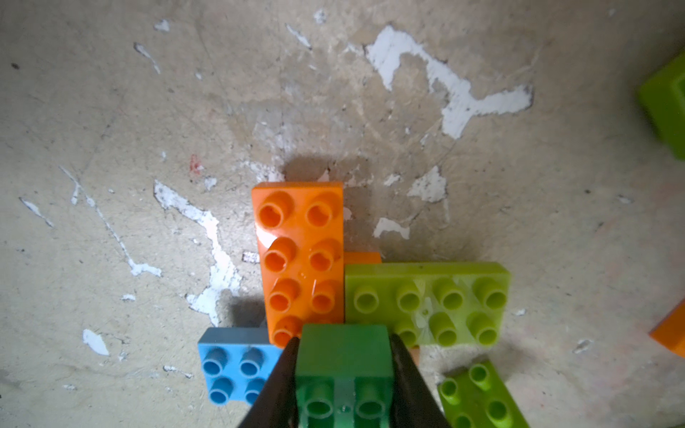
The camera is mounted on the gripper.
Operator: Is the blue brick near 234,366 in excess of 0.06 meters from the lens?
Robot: yes
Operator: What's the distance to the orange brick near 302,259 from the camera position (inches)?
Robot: 3.5 inches
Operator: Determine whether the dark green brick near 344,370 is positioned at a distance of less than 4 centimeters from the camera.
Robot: no
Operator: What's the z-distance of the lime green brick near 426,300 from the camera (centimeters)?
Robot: 9.3 centimeters
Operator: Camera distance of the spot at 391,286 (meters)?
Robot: 0.092 meters
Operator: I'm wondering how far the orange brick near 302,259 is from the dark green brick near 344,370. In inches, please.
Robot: 1.4 inches
